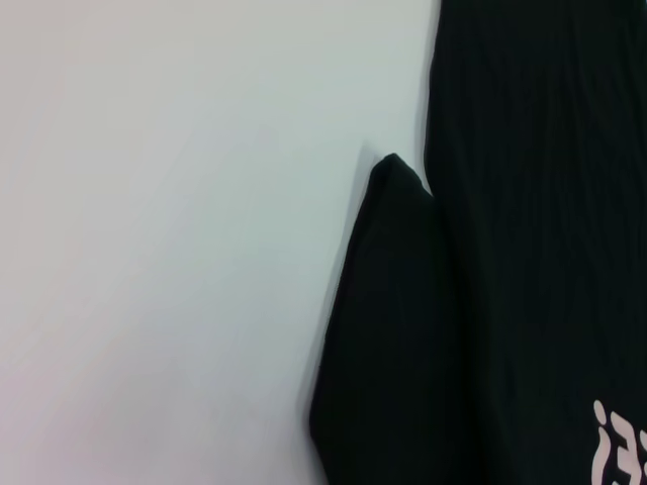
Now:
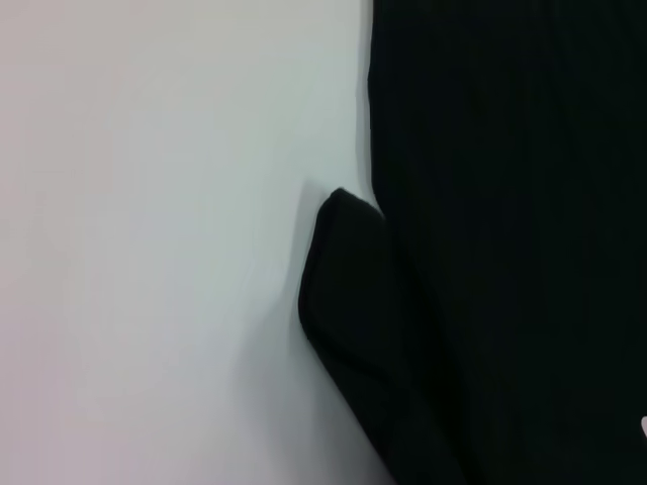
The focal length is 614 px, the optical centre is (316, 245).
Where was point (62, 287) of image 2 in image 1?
[188, 182]
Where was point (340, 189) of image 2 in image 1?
[393, 154]
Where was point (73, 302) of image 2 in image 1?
[195, 196]
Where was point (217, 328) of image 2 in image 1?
[294, 245]
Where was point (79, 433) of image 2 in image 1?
[192, 301]
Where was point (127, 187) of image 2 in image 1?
[240, 112]
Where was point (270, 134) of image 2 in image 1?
[346, 95]
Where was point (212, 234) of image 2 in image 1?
[297, 168]
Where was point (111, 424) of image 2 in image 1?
[214, 300]
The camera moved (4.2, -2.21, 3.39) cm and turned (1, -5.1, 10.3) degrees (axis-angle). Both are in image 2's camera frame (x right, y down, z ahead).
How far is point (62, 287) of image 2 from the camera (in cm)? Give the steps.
In image 1: (188, 182)
Lens distortion: small
Without the rotation = (188, 182) rotated by (-1, 5.1, -10.3) degrees = (236, 212)
Disparity in x = 236 − 62 = 174 px
Pixels from centre = 236 − 316 = -80 px
Depth = (focal length × move right − pixels from centre × move ahead) ÷ disparity = (614 × 4.2 − (-80) × 3.39) ÷ 174 = (2578.8 − (-271.2)) ÷ 174 = 2850 ÷ 174 = 16.4 cm
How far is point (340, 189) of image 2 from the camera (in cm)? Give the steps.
In image 1: (393, 154)
Lens distortion: small
Without the rotation = (393, 154) rotated by (-1, 5.1, -10.3) degrees = (432, 146)
Disparity in x = 432 − 340 = 92 px
Pixels from centre = 432 − 316 = 116 px
Depth = (focal length × move right − pixels from centre × move ahead) ÷ disparity = (614 × 4.2 − 116 × 3.39) ÷ 92 = (2578.8 − 393.24) ÷ 92 = 2185.56 ÷ 92 = 23.8 cm
